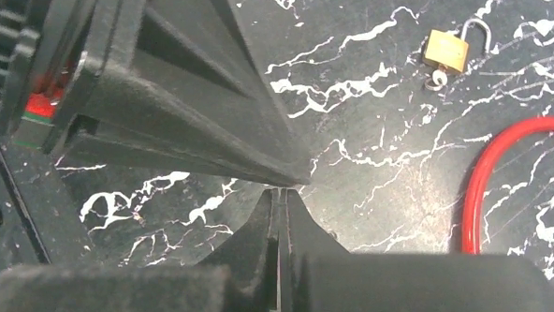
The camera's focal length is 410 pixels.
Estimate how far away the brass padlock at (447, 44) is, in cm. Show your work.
True span ≈ 4.0 cm
Endpoints: (437, 30), (464, 66)
Span in pixels = √((464 − 437)² + (66 − 30)²) = 45 px
Distance = focal length × true span ÷ span in pixels = 410 × 4.0 ÷ 45 = 36.4 cm
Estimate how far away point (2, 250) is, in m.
0.290
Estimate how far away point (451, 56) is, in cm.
35.9
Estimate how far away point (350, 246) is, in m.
0.315
